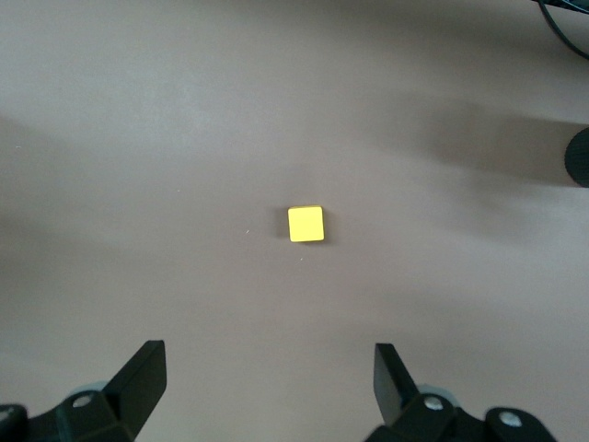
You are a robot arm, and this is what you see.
From the image, the width of the block is estimated at 5 cm.
In camera coordinates, the block has a depth of 53 cm.
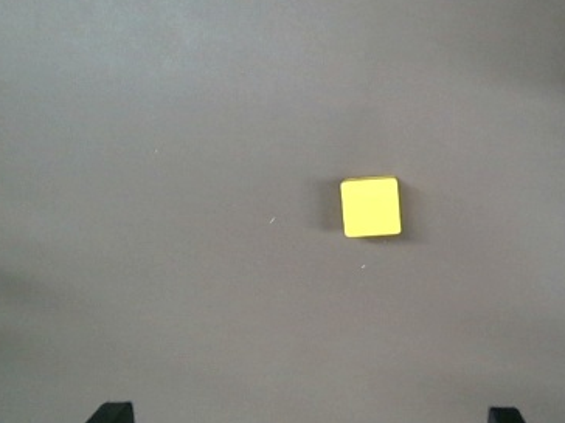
In camera coordinates, the block has a depth of 53 cm.
